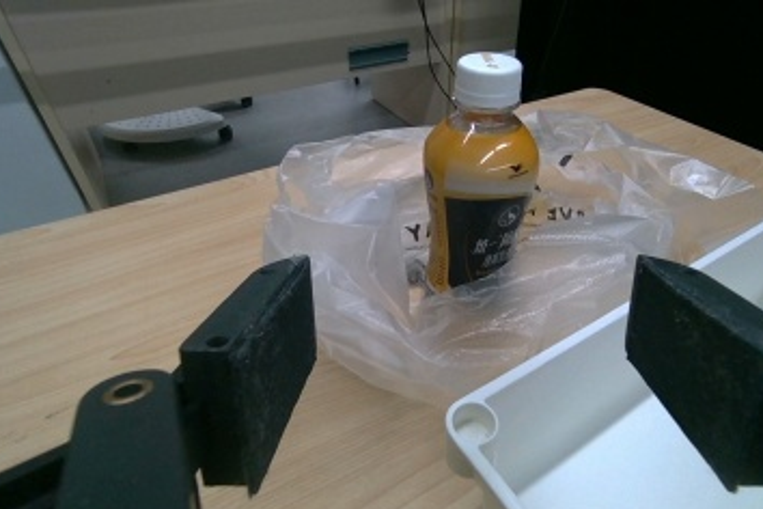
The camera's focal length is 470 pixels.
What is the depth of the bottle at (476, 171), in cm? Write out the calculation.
Physical size ≈ 5.4 cm
Edges: (426, 173), (538, 169)
Size in the image = √((538 − 426)² + (173 − 169)²) = 112 px
Distance from the camera = focal length × physical size / size in the image = 470 × 5.4 / 112 = 22.7 cm
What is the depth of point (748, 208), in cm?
30.4
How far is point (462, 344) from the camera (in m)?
0.19
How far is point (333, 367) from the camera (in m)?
0.28
